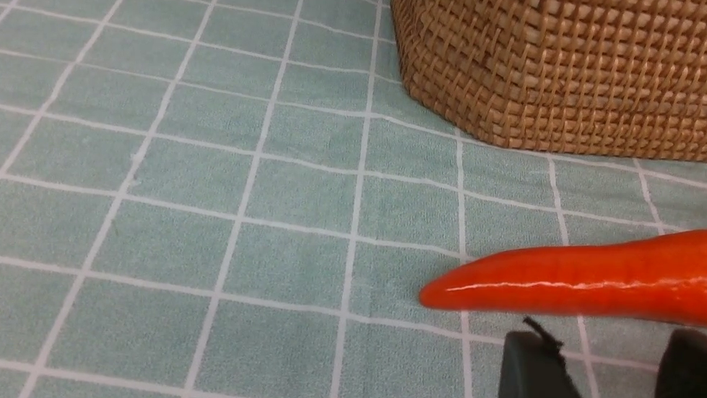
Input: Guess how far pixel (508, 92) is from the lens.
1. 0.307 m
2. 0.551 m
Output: 1
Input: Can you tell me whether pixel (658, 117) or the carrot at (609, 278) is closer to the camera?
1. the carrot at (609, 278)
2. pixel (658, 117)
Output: 1
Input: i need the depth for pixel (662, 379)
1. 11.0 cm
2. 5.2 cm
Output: 1
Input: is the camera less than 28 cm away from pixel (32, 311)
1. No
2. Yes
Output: 2
